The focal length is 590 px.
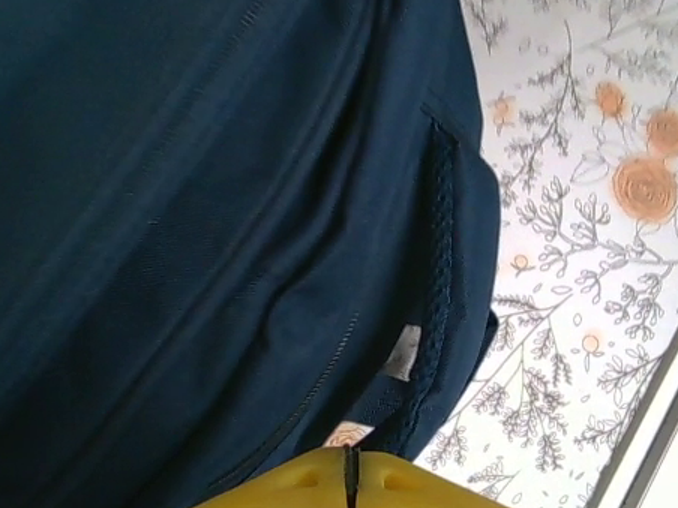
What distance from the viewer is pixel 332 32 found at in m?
0.168

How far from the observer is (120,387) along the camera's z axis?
0.482 feet

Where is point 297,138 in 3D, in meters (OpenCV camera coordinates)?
(-0.011, -0.032, 0.162)

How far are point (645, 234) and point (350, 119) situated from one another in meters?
0.222

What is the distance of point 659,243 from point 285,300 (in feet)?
0.806

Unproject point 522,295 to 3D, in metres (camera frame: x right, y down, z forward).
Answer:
(0.094, 0.022, 0.300)

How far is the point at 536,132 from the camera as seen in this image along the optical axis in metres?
0.325

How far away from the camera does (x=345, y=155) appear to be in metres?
0.172

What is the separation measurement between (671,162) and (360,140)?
9.63 inches

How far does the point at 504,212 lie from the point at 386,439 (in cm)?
16.8

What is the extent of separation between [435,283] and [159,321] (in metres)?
0.086

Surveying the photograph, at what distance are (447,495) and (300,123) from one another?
0.373 ft

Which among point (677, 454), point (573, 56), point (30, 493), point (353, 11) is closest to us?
point (30, 493)

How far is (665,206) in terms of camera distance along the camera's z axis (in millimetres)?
325

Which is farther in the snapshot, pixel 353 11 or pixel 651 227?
pixel 651 227

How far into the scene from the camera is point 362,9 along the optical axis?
0.563 feet

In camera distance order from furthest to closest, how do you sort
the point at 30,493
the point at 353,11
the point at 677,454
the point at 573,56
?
1. the point at 573,56
2. the point at 677,454
3. the point at 353,11
4. the point at 30,493

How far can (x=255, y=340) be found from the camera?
0.536ft

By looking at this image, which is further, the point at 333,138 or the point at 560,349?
the point at 560,349

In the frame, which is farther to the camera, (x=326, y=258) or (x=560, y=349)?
(x=560, y=349)

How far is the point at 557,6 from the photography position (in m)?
0.349

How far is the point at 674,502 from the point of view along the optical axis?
0.283m

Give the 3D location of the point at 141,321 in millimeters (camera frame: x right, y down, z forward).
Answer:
(-50, 17, 148)
